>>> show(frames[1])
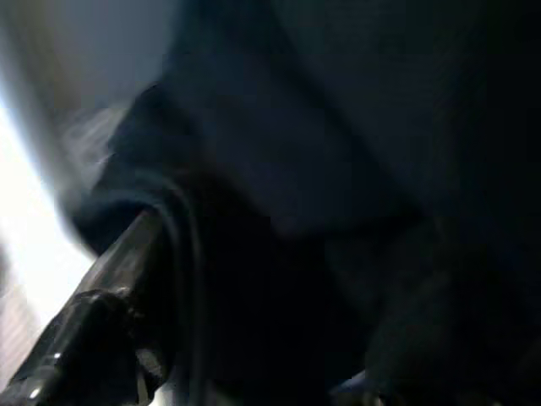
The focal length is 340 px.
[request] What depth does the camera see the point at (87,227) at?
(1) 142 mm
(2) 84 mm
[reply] (2)
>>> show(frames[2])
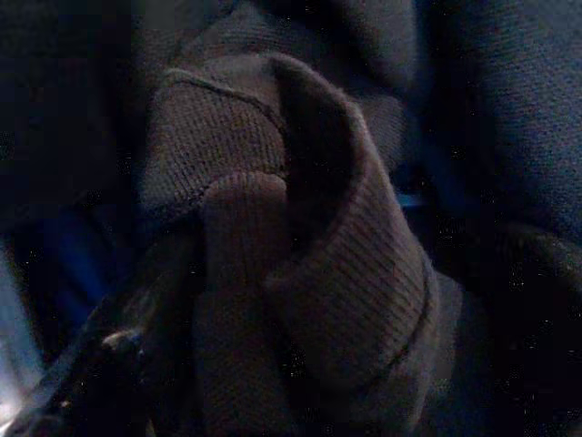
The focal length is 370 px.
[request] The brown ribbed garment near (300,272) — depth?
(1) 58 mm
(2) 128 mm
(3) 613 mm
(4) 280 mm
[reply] (1)
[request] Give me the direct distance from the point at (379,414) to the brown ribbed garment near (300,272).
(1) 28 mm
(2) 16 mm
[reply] (1)
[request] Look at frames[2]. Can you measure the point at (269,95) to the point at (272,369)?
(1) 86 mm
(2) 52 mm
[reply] (2)
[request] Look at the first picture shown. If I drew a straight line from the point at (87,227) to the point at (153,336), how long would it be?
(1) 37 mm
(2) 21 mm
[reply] (1)
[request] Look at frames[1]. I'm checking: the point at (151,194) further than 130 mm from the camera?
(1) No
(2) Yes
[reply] (1)
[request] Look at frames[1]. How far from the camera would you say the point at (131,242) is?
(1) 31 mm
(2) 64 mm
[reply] (2)
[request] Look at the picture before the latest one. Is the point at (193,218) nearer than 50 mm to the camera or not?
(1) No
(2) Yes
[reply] (1)
